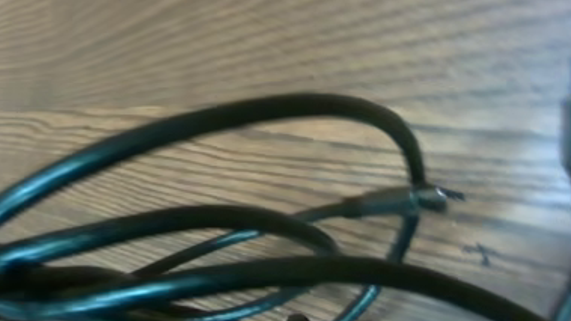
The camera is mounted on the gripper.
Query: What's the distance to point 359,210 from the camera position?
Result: Looks like 8.2 in.
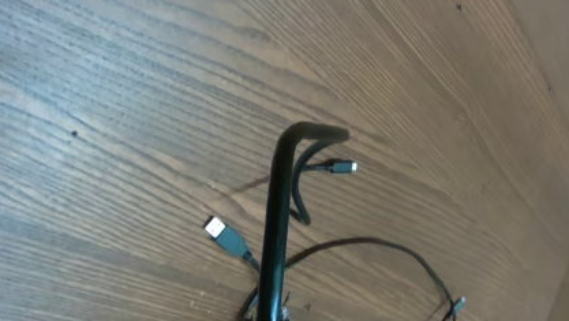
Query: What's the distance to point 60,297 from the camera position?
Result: Looks like 10.9 in.
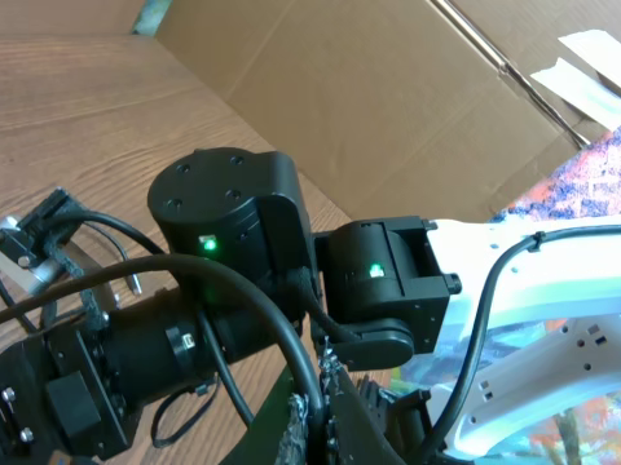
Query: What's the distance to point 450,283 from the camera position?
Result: Looks like 8.9 in.
